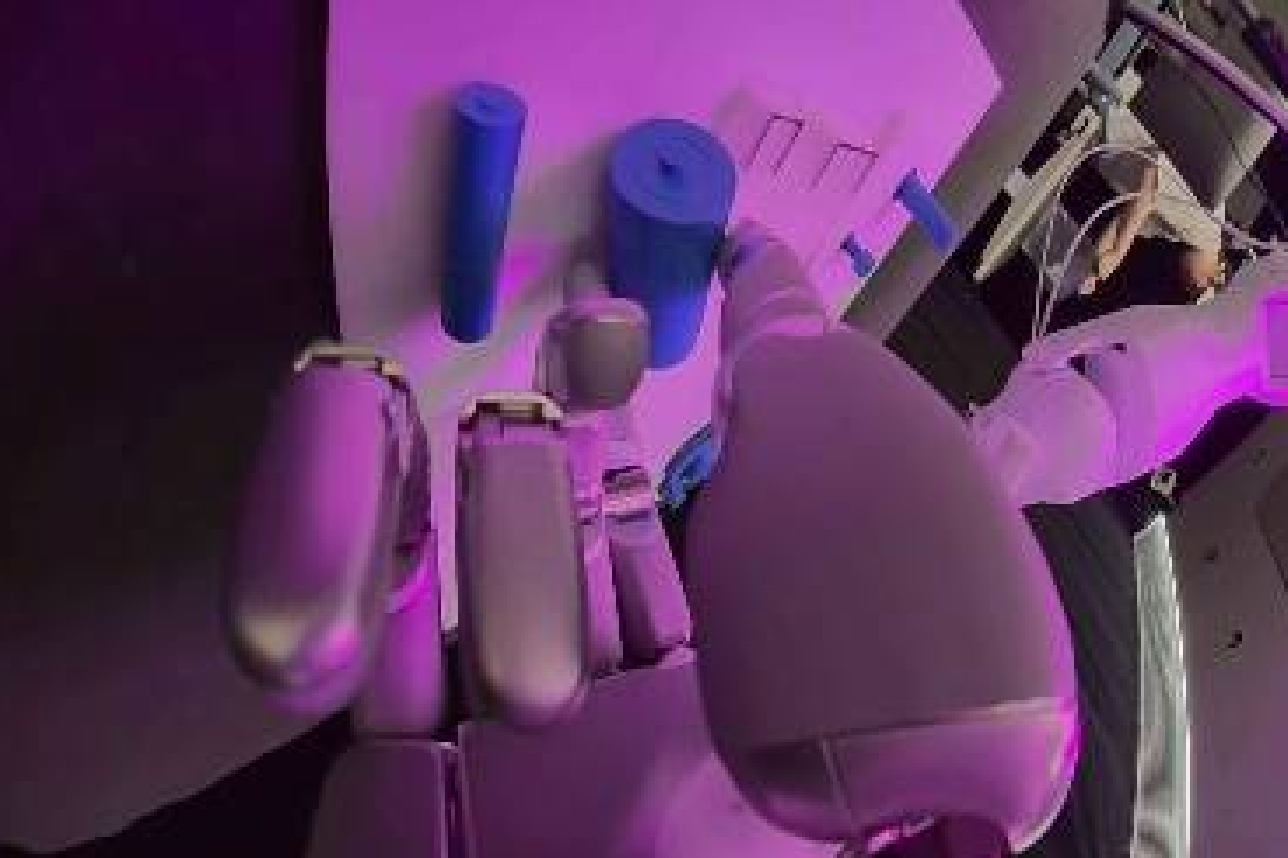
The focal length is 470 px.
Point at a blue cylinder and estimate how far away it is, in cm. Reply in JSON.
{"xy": [484, 117], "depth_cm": 7.7}
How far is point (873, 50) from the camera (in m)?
0.159
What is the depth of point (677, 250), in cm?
12.2
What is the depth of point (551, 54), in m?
0.088
